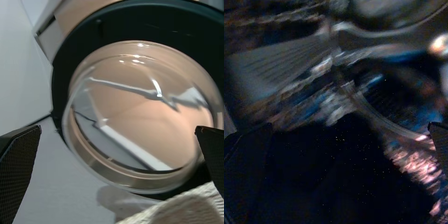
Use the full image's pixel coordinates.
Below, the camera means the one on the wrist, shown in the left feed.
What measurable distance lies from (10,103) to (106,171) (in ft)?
4.694

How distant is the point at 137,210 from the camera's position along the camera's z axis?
67.8 centimetres

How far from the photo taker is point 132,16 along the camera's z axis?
0.253 meters

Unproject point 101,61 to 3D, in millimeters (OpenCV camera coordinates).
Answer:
(-16, -76, 277)

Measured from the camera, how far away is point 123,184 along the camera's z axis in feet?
1.123

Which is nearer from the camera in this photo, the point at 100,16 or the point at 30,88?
the point at 100,16

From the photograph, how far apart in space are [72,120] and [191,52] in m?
0.222

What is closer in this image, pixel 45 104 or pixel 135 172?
pixel 135 172

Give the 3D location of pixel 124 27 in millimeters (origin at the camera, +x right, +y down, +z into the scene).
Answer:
(18, -121, 263)

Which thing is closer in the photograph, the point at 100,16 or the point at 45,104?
the point at 100,16

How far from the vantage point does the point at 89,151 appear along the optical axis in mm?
364

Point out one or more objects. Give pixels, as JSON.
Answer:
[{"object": "round glass door", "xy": [142, 117]}]

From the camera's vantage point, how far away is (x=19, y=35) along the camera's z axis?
134.3 centimetres

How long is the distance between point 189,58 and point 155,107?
8.2 cm

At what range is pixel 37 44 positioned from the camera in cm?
142.9

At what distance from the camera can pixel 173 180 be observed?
12.00 inches

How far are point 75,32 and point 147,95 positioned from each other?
152 millimetres

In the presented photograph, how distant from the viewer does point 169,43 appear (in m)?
0.258
